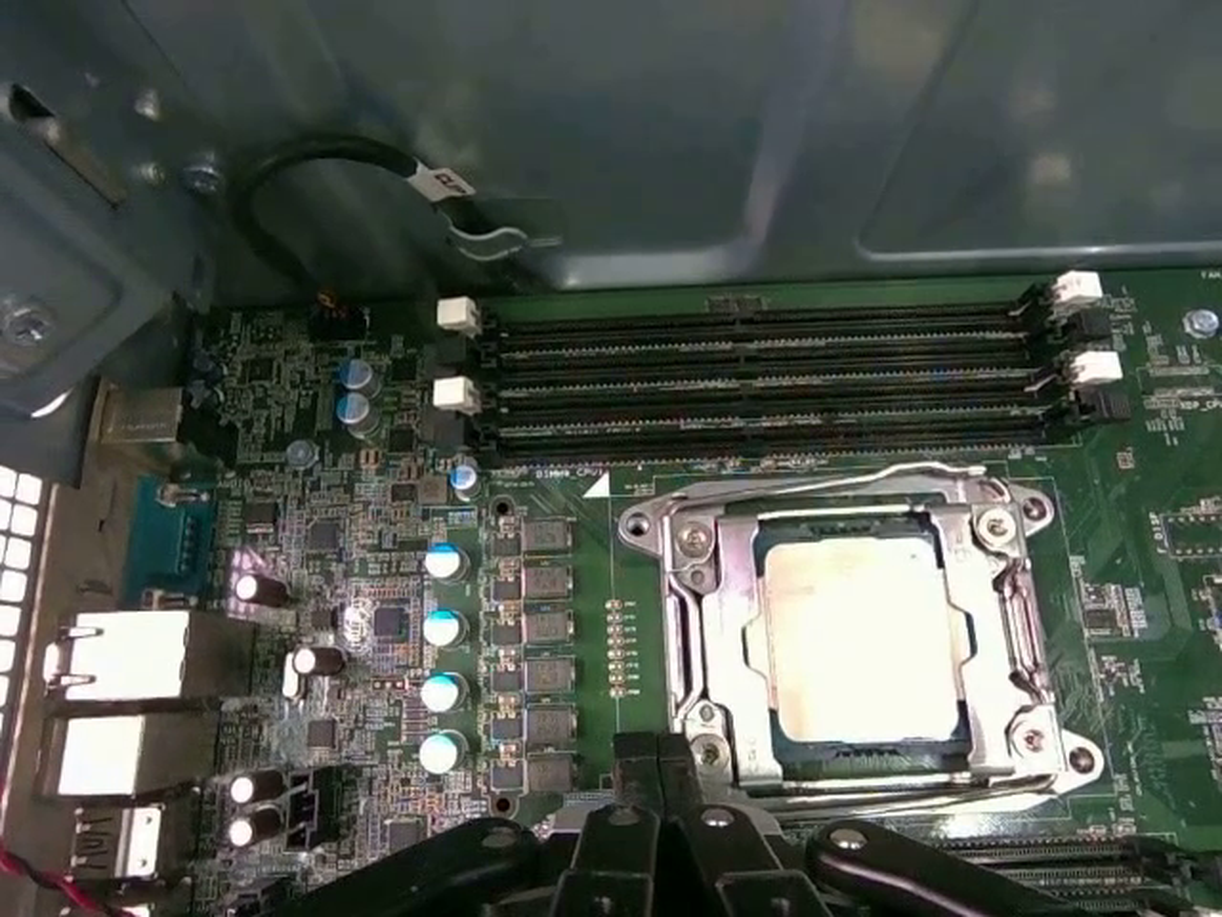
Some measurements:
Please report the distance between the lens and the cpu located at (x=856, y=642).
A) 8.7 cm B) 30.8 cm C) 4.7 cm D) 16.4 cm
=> D)
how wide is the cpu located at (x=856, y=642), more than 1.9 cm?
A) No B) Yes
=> B)
